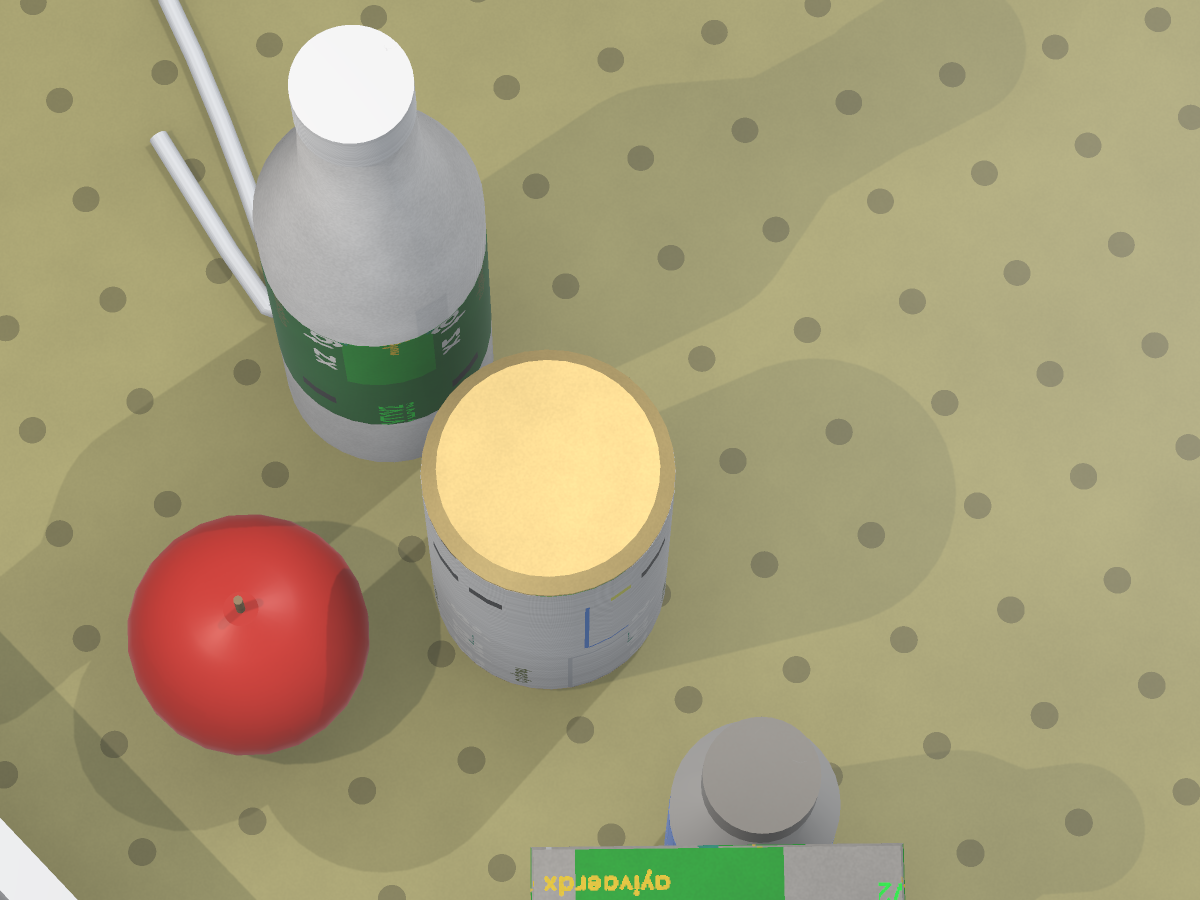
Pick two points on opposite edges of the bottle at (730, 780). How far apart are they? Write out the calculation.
True size ≈ 4.2 cm
Edge pixels: (673, 781), (836, 780)
Size in pixels = √((836 − 673)² + (781 − 780)²) = 163 px
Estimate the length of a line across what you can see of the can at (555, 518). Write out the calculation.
True size ≈ 6.4 cm
Edge pixels: (427, 533), (672, 505)
Size in pixels = √((672 − 427)² + (533 − 505)²) = 247 px
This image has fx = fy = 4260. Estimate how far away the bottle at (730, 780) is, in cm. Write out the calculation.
Depth = focal length × true size / size in pixels = 4260 × 4.2 / 163 = 109.8 cm
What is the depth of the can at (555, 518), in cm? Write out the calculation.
Depth = focal length × true size / size in pixels = 4260 × 6.4 / 247 = 110.4 cm
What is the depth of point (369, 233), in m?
1.063
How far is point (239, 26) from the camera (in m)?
1.260
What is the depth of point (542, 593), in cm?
109.3
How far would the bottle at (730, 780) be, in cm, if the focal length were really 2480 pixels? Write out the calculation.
Depth = focal length × true size / size in pixels = 2480 × 4.2 / 163 = 63.9 cm
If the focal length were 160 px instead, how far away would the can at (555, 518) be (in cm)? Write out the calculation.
Depth = focal length × true size / size in pixels = 160 × 6.4 / 247 = 4.1 cm
